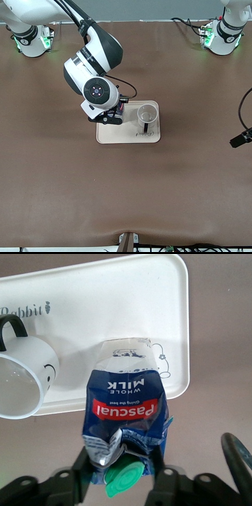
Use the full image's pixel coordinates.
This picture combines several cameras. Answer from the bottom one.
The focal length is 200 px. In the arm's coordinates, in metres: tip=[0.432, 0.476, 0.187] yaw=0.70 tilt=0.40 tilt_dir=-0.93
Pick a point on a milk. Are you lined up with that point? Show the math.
Milk: pixel (125, 422)
Going straight down, the gripper lands at: (121, 454)
Error right in the image ≈ 0.005 m
Error up in the image ≈ 0.044 m
Image right, in the arm's axes = (cos(yaw), sin(yaw)) = (cos(0.70), sin(0.70)) = (0.765, 0.644)
Image up, in the arm's axes = (-sin(yaw), cos(yaw)) = (-0.644, 0.765)
Move = error right × image right + error up × image up = 0.005 × (0.765, 0.644) + 0.044 × (-0.644, 0.765) = (-0.025, 0.037) m
Goal = tip + move = (0.432, 0.476) + (-0.025, 0.037) = (0.407, 0.513) m
Distance to move = √((-0.025)² + 0.037²) = 0.045 m
Lined up (within 0.02 m)? 0.045 ≥ 0.02, so no
